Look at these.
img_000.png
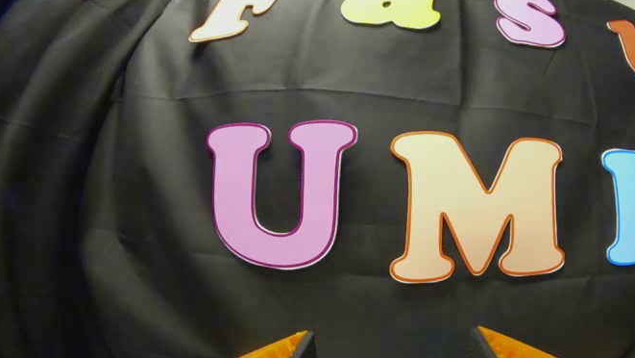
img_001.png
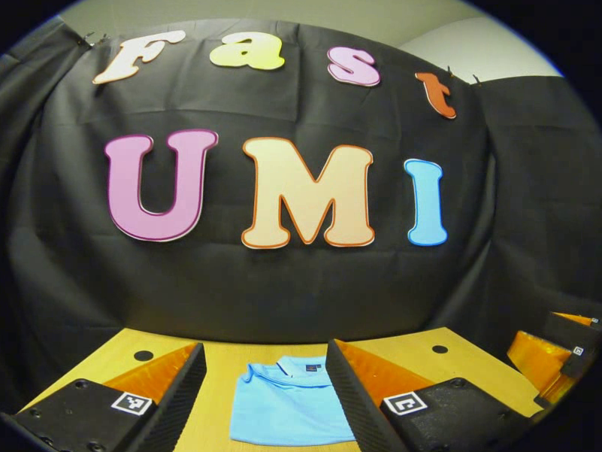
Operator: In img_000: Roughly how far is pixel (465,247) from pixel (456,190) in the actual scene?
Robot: 11.6 cm
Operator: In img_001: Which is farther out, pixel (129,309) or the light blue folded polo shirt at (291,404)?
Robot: pixel (129,309)
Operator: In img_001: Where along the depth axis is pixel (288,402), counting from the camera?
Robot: 33.2 cm
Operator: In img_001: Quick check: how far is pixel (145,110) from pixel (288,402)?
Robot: 86.3 cm
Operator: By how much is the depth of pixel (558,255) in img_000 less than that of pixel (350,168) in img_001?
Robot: 17.6 cm
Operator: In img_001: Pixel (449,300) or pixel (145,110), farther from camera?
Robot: pixel (449,300)
